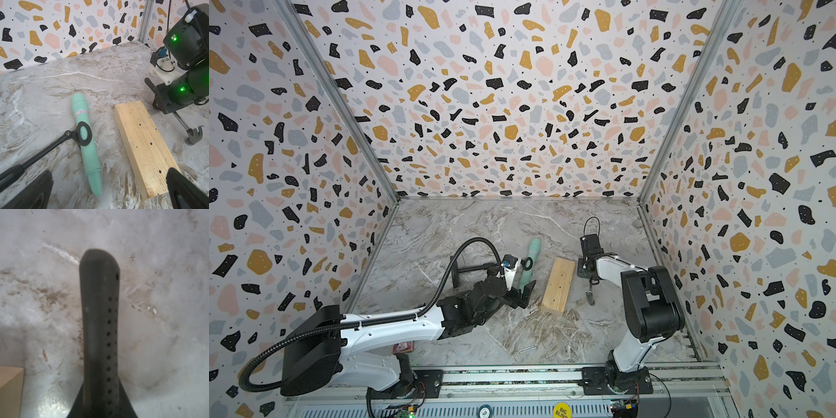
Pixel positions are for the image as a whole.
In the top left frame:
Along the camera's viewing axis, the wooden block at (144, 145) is 24.9 centimeters out.
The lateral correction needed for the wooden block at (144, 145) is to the right.
